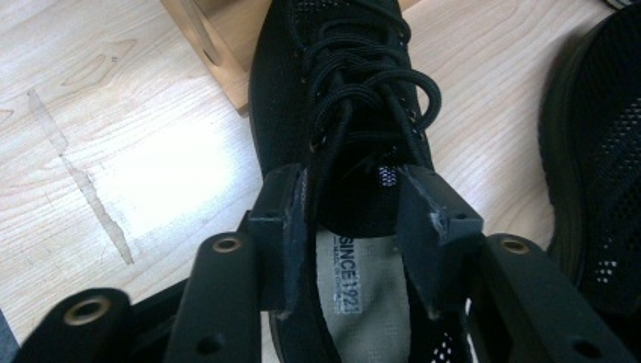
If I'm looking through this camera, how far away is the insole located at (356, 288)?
~0.168 m.
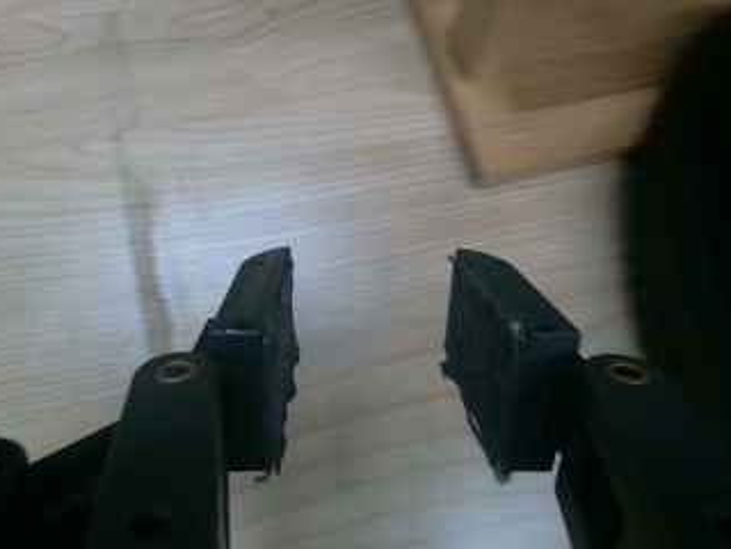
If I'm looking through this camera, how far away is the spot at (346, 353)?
~0.153 m.
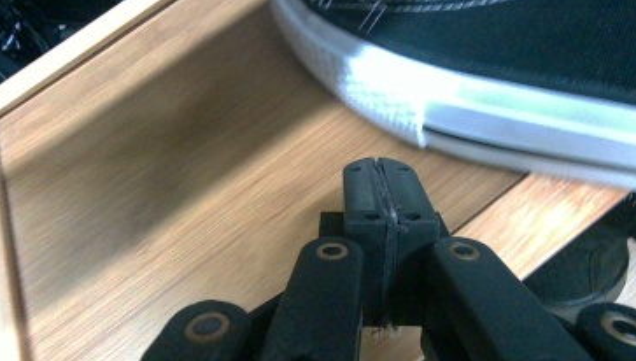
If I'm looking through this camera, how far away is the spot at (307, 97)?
~0.155 m.
